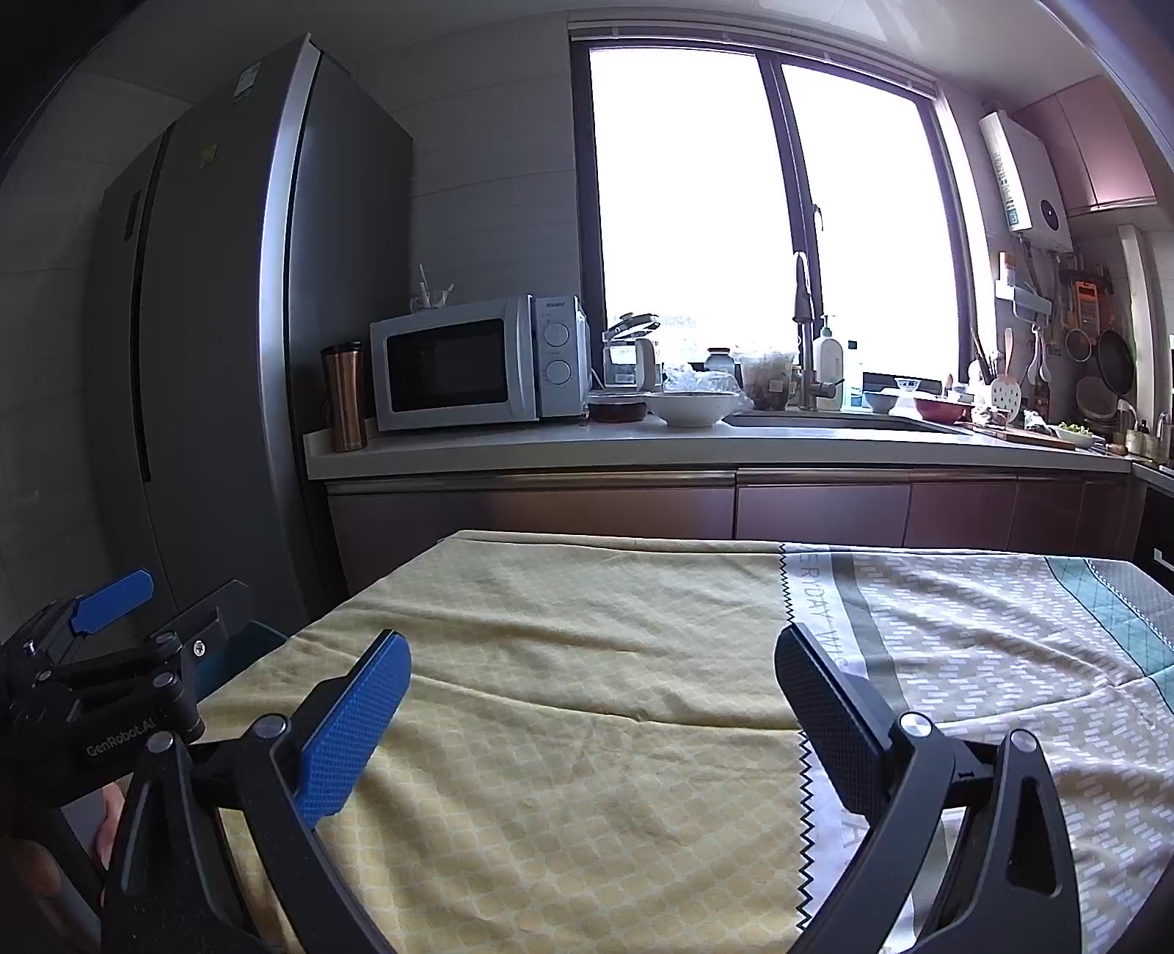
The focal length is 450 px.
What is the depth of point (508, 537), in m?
0.506
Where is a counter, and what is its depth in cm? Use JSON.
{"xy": [696, 445], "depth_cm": 65.7}
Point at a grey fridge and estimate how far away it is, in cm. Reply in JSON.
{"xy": [220, 329], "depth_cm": 55.5}
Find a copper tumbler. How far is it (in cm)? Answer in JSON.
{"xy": [343, 396], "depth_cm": 71.5}
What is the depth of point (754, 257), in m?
1.145
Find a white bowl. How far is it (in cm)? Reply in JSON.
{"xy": [693, 406], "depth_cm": 76.3}
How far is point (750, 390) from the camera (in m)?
1.071
